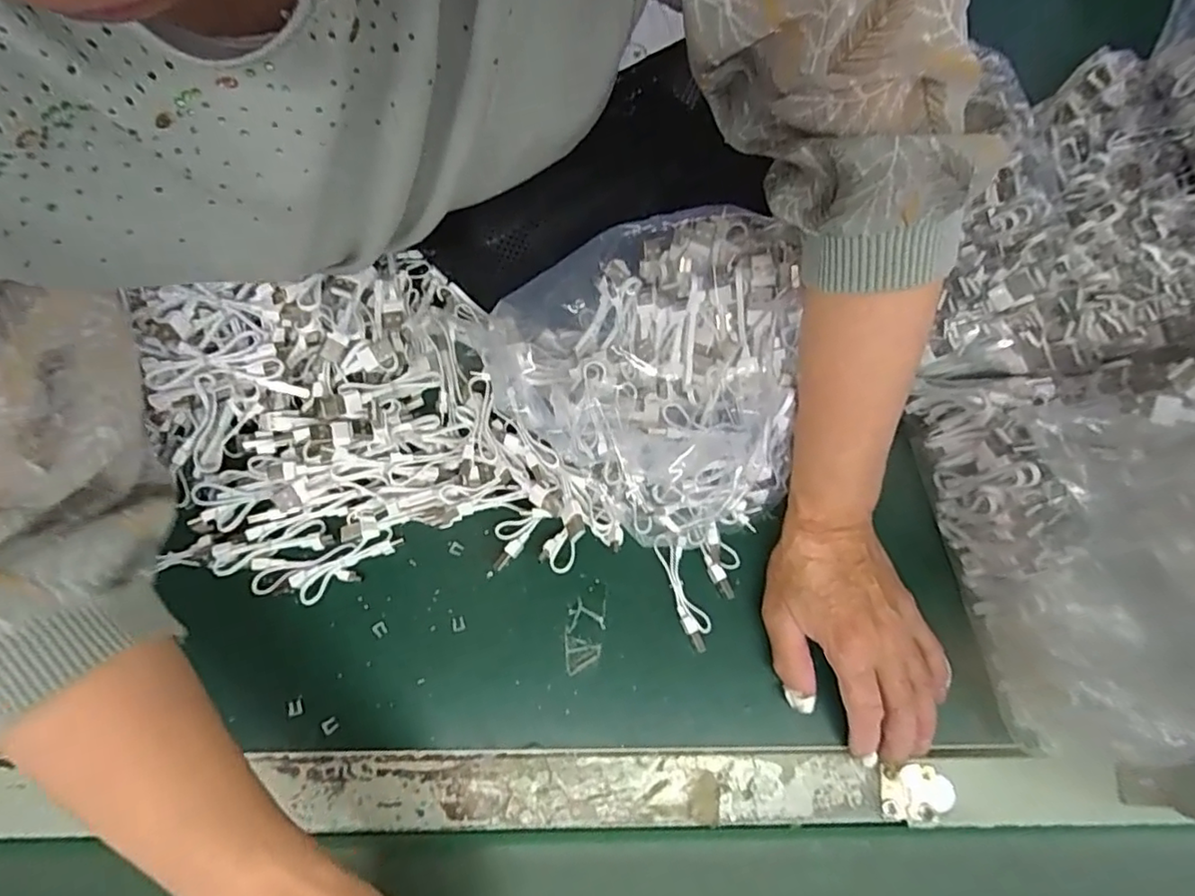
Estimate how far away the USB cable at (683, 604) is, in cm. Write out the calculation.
Endpoints: (657, 546), (699, 653)
True size ≈ 7.1 cm
Apparent size = √((699 - 657)² + (653 - 546)²) = 115 px
Focal length ≈ 600 px
Distance from the camera = focal length × true size / apparent size = 600 × 7.1 / 115 = 37.0 cm
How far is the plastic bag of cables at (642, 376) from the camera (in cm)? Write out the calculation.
Endpoints: (661, 215), (661, 548)
True size ≈ 19.7 cm
Apparent size = 548 - 215 = 333 px
Distance from the camera = focal length × true size / apparent size = 600 × 19.7 / 333 = 35.5 cm
